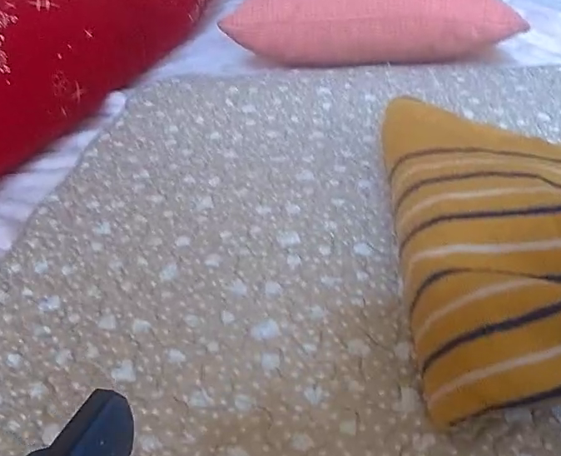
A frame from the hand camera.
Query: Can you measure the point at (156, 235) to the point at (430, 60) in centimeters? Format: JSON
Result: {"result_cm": 47.4}
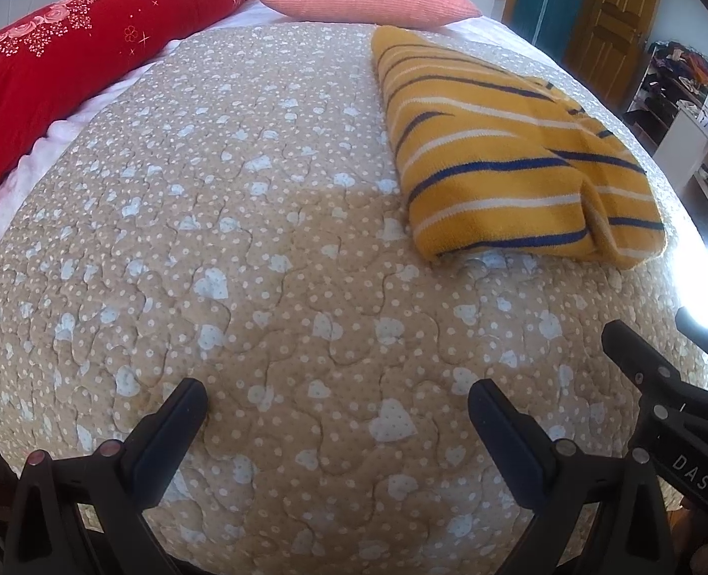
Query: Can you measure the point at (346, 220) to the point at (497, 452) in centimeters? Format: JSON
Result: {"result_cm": 13.1}
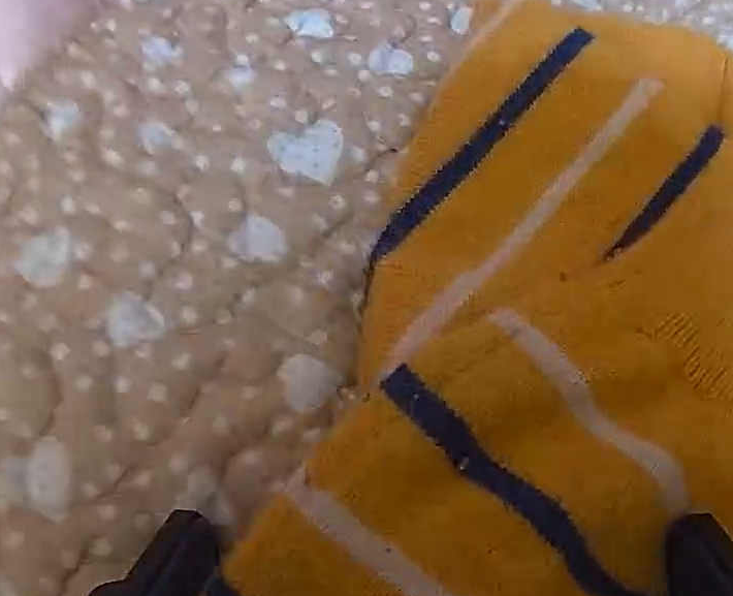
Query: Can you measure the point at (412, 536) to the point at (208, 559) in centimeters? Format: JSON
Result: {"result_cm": 3.5}
